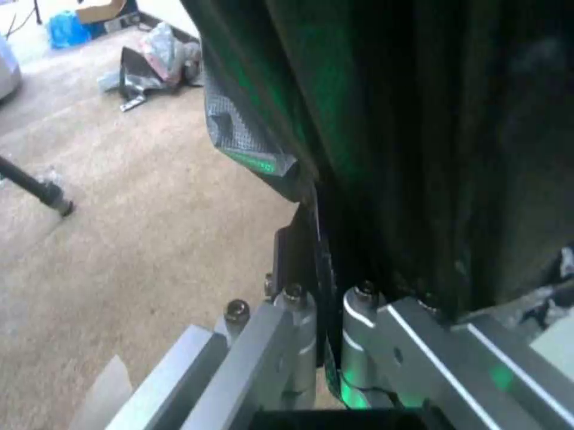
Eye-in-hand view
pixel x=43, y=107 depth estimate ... 40.0 inches.
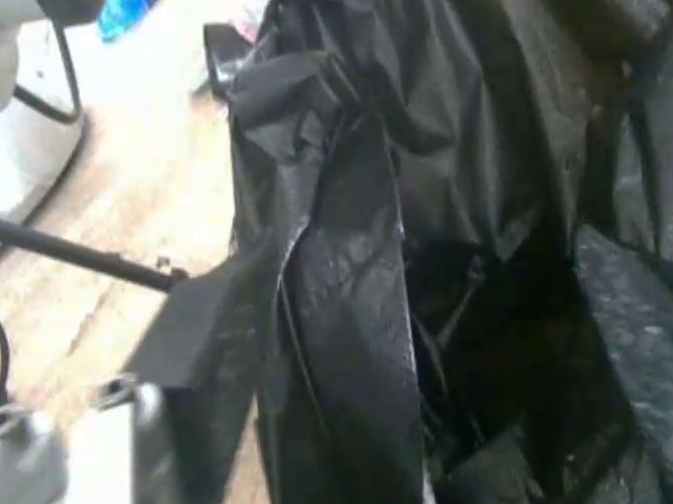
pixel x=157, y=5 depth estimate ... 68.2 inches.
